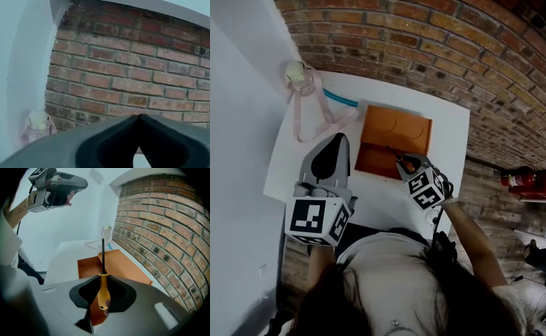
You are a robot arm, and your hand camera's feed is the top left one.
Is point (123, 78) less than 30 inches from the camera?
Yep
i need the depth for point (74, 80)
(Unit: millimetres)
504 millimetres from the camera.
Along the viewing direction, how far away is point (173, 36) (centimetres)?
It's roughly 41.4 centimetres from the lens.
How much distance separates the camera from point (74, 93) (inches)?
20.1 inches or so.
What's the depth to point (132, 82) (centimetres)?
Roughly 46.8 centimetres.
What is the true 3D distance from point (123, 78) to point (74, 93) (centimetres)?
I get 22.9 centimetres.
